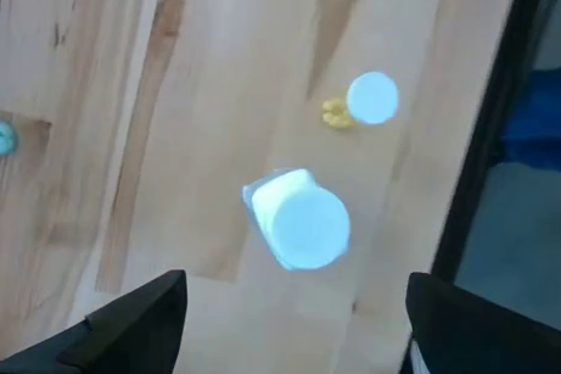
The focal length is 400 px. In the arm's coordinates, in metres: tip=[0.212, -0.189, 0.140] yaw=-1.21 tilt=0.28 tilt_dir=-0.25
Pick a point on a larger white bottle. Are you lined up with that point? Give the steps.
Larger white bottle: pixel (296, 219)
Where the gripper would land: (247, 223)
Offset right in the picture ≈ 0.012 m
Offset up in the picture ≈ 0.012 m
Picture right, in the arm's axes = (cos(yaw), sin(yaw)) = (cos(-1.21), sin(-1.21)) = (0.353, -0.936)
Picture up, in the arm's axes = (-sin(yaw), cos(yaw)) = (0.936, 0.353)
Move = offset right · picture right + offset up · picture up = 0.012 · (0.353, -0.936) + 0.012 · (0.936, 0.353) = (0.015, -0.007) m
New position = tip + move = (0.212, -0.189) + (0.015, -0.007) = (0.227, -0.196) m
Length of the move = √(0.015² + (-0.007)²) = 0.017 m
Lined up (within 0.02 m)? 0.017 < 0.02, so yes
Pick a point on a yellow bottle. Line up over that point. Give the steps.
Yellow bottle: pixel (362, 102)
Where the gripper would land: (247, 223)
Offset right in the picture ≈ 0.050 m
Offset up in the picture ≈ 0.068 m
Picture right, in the arm's axes = (cos(yaw), sin(yaw)) = (cos(-1.21), sin(-1.21)) = (0.353, -0.936)
Picture up, in the arm's axes = (-sin(yaw), cos(yaw)) = (0.936, 0.353)
Move = offset right · picture right + offset up · picture up = 0.050 · (0.353, -0.936) + 0.068 · (0.936, 0.353) = (0.081, -0.023) m
New position = tip + move = (0.212, -0.189) + (0.081, -0.023) = (0.293, -0.212) m
Length of the move = √(0.081² + (-0.023)²) = 0.084 m
Lined up before moving (within 0.02 m)? 0.084 ≥ 0.02, so no
